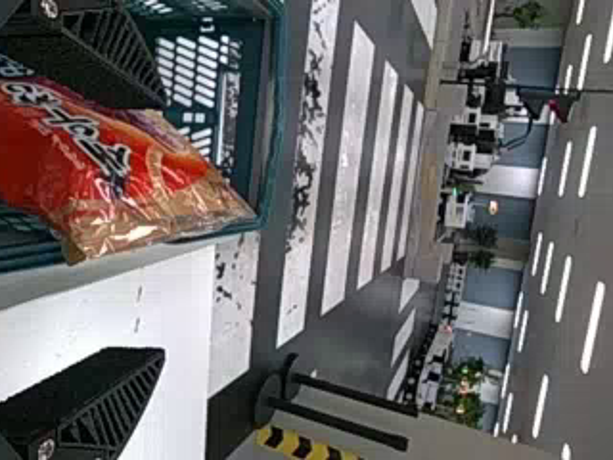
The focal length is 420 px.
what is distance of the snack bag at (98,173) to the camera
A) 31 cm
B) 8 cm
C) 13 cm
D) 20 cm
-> D)
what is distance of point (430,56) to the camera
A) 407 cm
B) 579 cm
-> B)
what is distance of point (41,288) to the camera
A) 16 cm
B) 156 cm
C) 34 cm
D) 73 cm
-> C)
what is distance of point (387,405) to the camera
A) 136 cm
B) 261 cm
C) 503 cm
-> B)
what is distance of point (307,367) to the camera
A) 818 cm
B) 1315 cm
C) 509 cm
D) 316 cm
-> D)
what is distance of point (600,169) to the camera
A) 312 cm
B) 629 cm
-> B)
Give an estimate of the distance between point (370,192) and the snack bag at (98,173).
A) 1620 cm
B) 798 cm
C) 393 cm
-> C)
